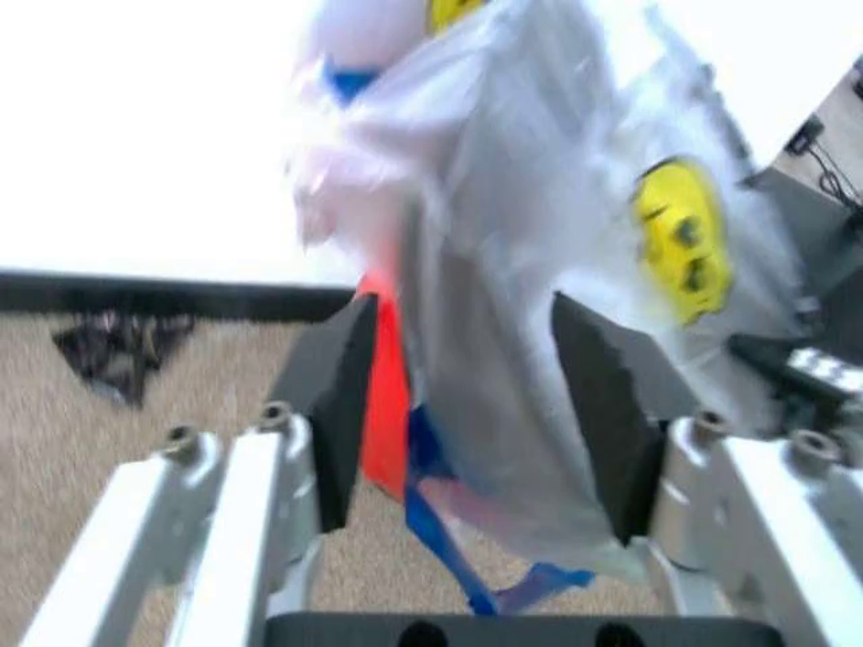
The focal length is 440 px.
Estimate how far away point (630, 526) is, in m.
0.095
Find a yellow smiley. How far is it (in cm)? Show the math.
Pixel: (678, 212)
Opposite edges: (644, 248), (722, 232)
Apparent span = sqrt((722 - 644)^2 + (248 - 232)^2) = 80 px
True span ≈ 4.3 cm
Depth = focal length * true span / apparent span = 440 * 4.3 / 80 = 23.6 cm
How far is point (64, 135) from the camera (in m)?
0.360
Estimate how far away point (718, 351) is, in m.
0.262
